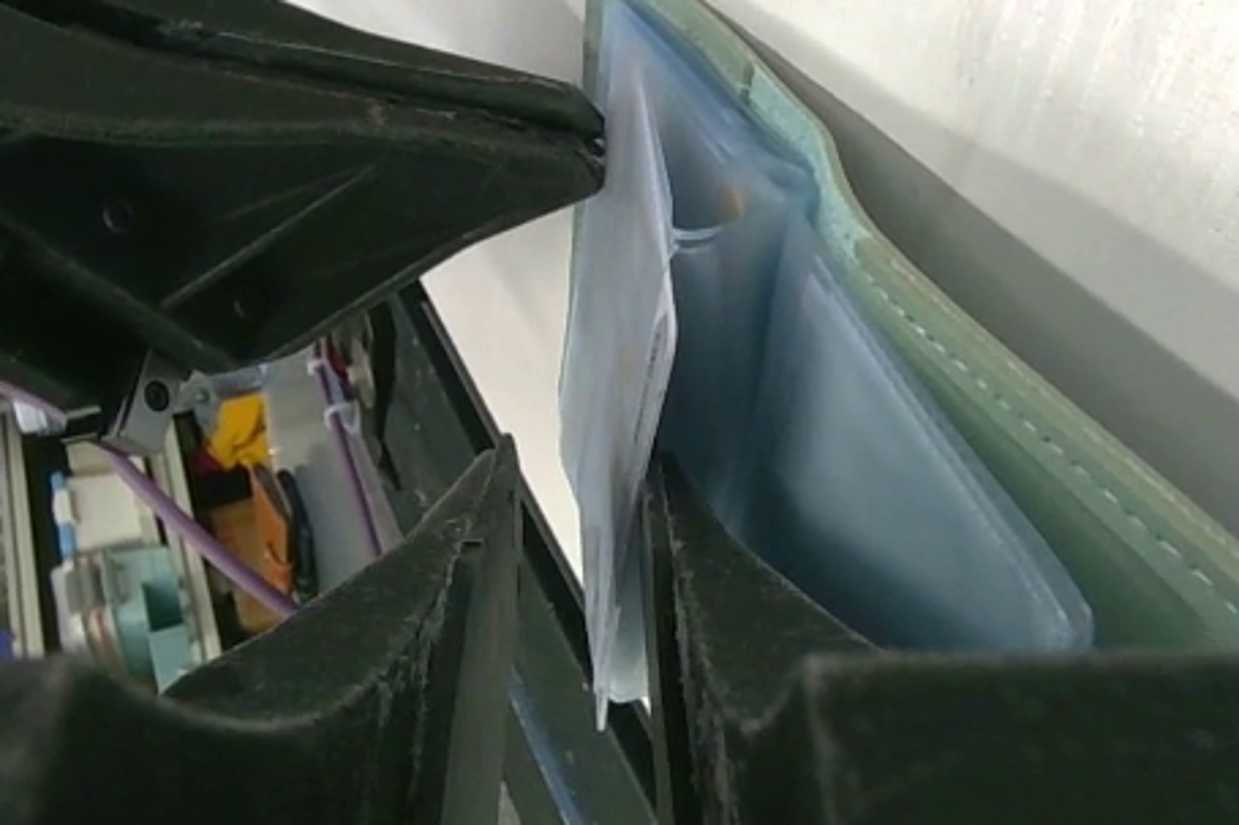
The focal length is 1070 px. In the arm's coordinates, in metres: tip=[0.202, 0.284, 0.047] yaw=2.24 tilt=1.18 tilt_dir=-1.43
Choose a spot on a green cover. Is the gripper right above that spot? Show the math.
Green cover: pixel (1169, 584)
Spot straight below the gripper: (793, 420)
Offset right in the image: about 0.073 m
Offset up in the image: about 0.019 m (measured in the arm's xy plane; from this camera angle, the point appears below the landing spot)
Image right, in the arm's axes = (cos(yaw), sin(yaw)) = (cos(2.24), sin(2.24)) = (-0.620, 0.784)
Image up, in the arm's axes = (-sin(yaw), cos(yaw)) = (-0.784, -0.620)
Move = offset right * image right + offset up * image up = 0.073 * (-0.620, 0.784) + 0.019 * (-0.784, -0.620) = (-0.060, 0.045) m
Target = tip + move = (0.202, 0.284) + (-0.060, 0.045) = (0.142, 0.329) m
Length of the move = sqrt((-0.060)^2 + 0.045^2) = 0.075 m
Lined up (within 0.02 m)? 0.075 >= 0.02, so no
